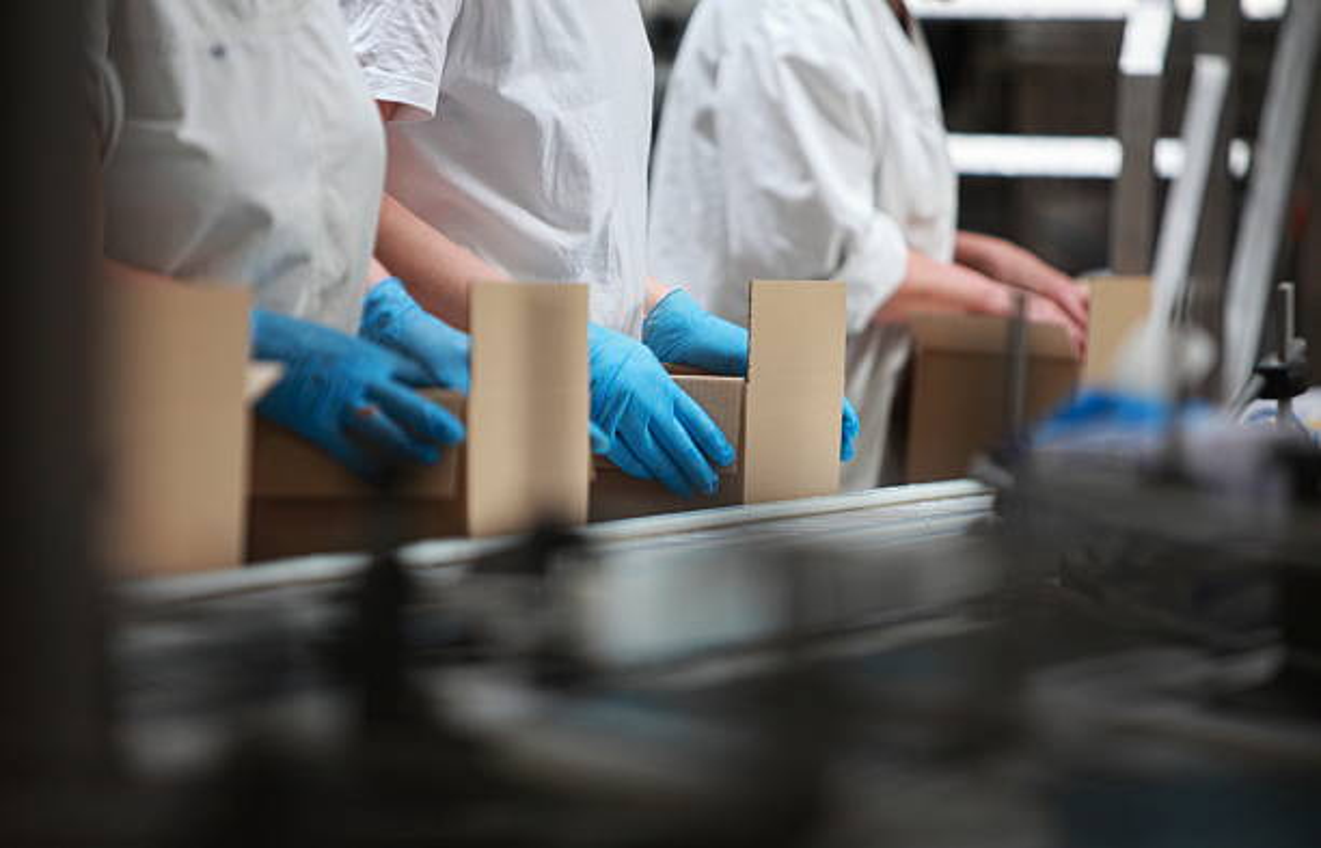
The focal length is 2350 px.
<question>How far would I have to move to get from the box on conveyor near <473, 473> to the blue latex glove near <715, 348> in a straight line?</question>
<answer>71.9 cm.</answer>
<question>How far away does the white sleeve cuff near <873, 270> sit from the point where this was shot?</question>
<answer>340.1 cm.</answer>
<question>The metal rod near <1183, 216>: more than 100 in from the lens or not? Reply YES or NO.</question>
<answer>YES.</answer>
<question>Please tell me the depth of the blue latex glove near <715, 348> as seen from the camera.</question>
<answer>255.2 cm.</answer>
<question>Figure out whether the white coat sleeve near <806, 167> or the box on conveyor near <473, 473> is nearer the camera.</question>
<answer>The box on conveyor.</answer>
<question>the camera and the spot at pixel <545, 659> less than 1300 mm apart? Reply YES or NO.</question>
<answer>NO.</answer>
